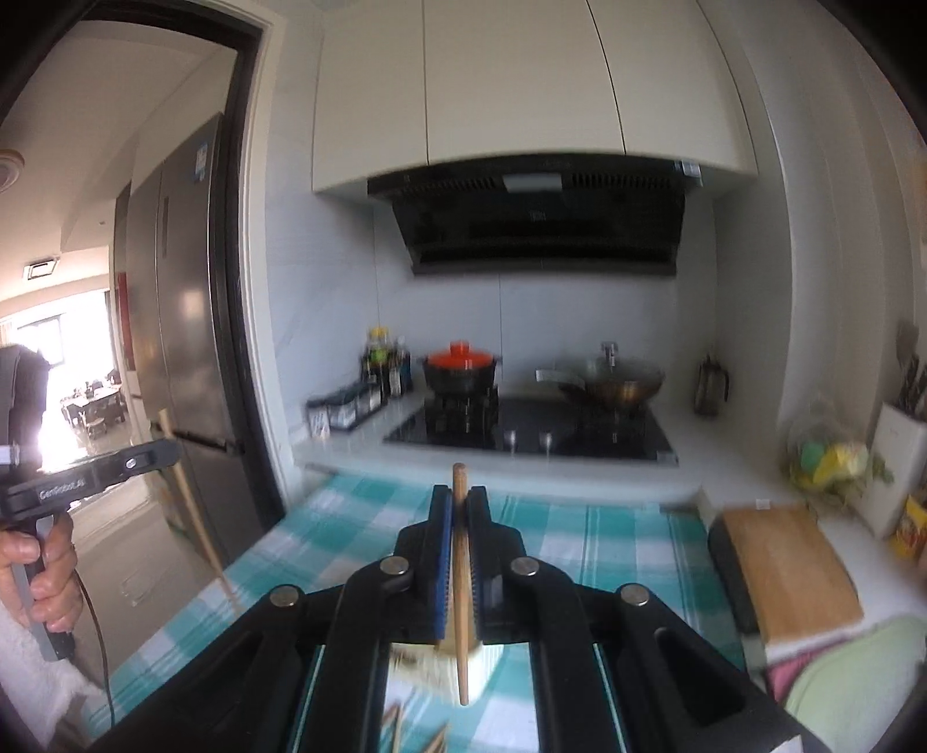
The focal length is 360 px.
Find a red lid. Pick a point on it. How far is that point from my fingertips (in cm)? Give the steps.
Where the fingertips would meet: pixel (460, 498), depth ≈ 12.9 cm
Red lid: pixel (458, 357), depth ≈ 99.2 cm
Ahead = object depth − fingertip depth = 99.2 − 12.9 = 86.3 cm
Right of the fingertips ≈ 0.2 cm
Down from the fingertips ≈ -15.8 cm
Straight-line distance = √(ahead² + right² + down²) = √(86.3² + 0.2² + (-15.8)²) = 87.7 cm
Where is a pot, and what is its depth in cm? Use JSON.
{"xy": [616, 383], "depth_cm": 79.3}
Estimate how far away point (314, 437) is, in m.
0.963
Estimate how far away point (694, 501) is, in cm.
61.6
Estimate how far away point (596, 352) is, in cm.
115.2
